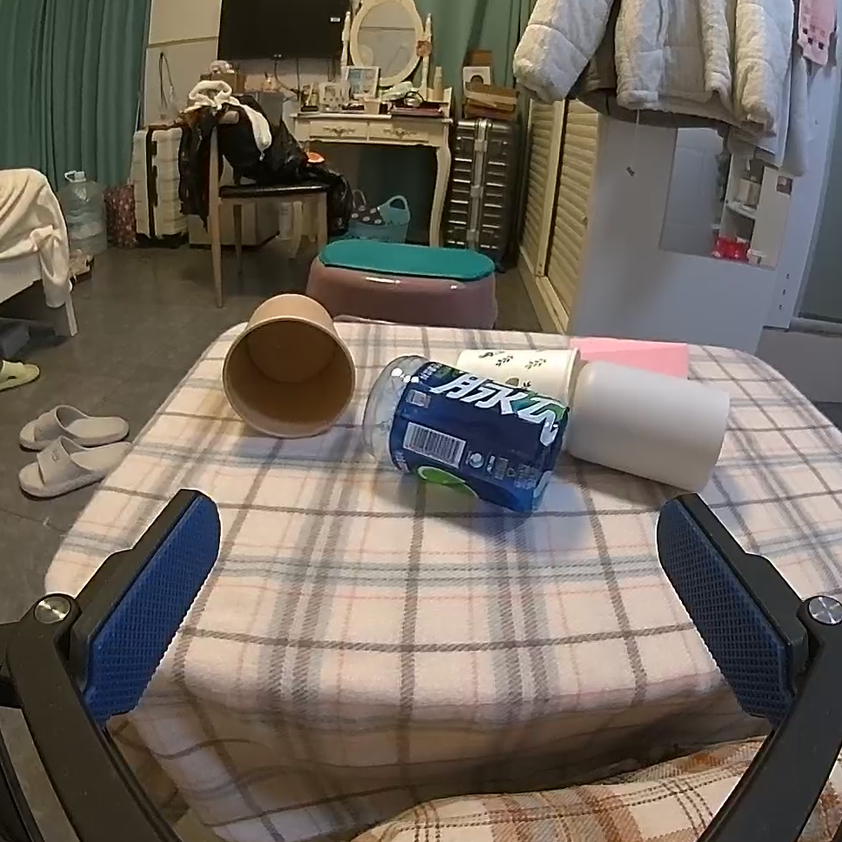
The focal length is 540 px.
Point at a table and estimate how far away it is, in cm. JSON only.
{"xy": [369, 618], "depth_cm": 22.8}
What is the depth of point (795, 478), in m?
0.335
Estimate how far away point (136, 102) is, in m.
2.671
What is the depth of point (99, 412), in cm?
119.7
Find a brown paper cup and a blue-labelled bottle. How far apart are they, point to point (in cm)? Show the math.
Brown paper cup: at (289, 376), depth ≈ 38.0 cm
Blue-labelled bottle: at (471, 435), depth ≈ 28.8 cm
Gap across the image ≈ 12.9 cm
Depth gap = 38.0 − 28.8 = 9.2 cm
Distance = √(gap across the image² + depth gap²) = √(12.9² + 9.2²) = 15.8 cm
